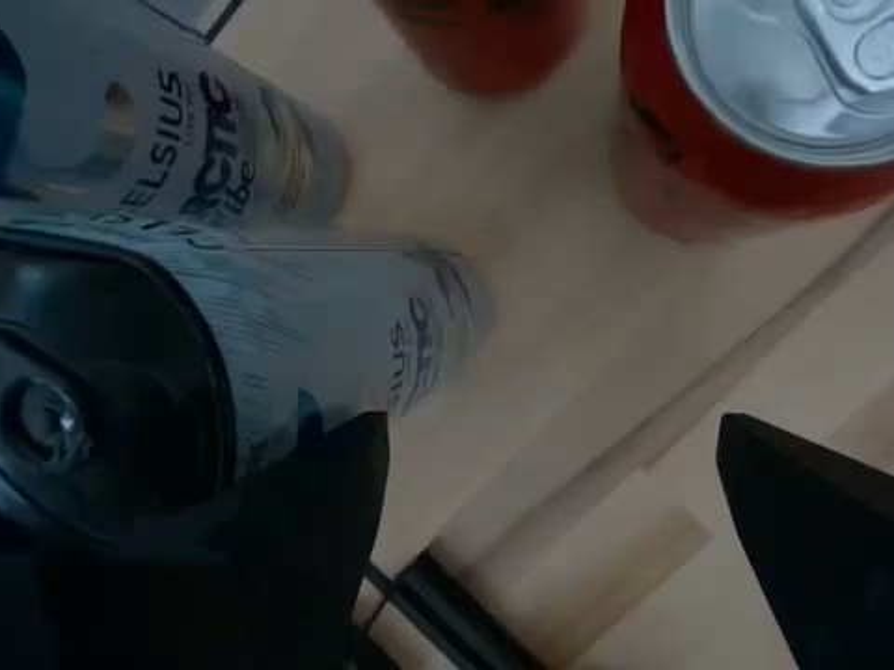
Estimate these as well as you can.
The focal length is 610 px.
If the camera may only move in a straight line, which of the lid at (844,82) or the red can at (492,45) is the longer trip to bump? the red can
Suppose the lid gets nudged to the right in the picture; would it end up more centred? no
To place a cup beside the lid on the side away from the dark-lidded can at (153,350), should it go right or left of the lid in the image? right
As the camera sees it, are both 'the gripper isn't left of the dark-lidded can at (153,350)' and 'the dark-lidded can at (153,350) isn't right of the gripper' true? yes
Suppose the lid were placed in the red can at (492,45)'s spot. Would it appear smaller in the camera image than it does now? yes
